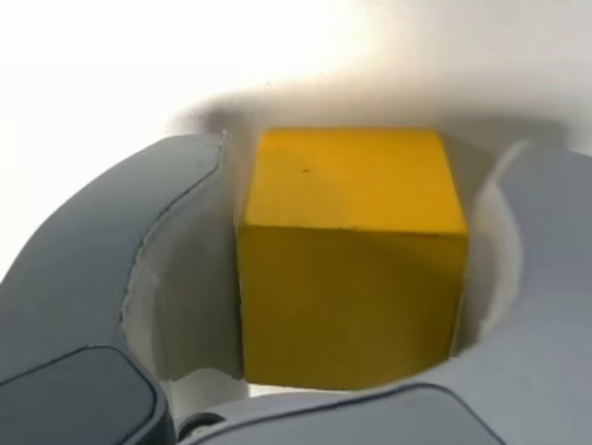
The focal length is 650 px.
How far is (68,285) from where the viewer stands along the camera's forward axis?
3.24 inches

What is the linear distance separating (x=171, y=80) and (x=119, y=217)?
53 mm

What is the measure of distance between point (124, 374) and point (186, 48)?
0.266 ft

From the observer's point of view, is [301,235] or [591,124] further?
[591,124]

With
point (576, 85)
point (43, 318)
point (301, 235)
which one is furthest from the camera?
point (576, 85)

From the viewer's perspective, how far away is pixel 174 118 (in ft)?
0.465

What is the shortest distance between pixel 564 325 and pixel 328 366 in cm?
6.0

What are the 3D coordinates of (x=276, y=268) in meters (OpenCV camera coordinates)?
(-0.004, 0.008, 0.114)

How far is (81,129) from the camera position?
145 mm

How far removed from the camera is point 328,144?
0.134 metres

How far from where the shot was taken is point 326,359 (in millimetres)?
124

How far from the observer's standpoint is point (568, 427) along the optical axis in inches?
2.38

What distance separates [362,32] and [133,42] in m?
0.047

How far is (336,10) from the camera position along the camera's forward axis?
126 millimetres

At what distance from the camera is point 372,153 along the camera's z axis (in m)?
0.131

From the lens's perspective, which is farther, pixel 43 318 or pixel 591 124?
pixel 591 124

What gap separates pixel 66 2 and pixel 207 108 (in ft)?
0.120

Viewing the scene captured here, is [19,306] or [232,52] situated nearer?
[19,306]

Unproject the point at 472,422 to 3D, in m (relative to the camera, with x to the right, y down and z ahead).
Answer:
(0.016, 0.018, 0.061)

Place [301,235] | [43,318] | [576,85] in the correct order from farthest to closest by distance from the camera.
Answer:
[576,85] → [301,235] → [43,318]

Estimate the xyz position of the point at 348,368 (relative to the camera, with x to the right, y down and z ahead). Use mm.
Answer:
(9, 27, 124)

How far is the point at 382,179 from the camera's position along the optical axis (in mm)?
122

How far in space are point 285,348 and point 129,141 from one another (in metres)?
0.060
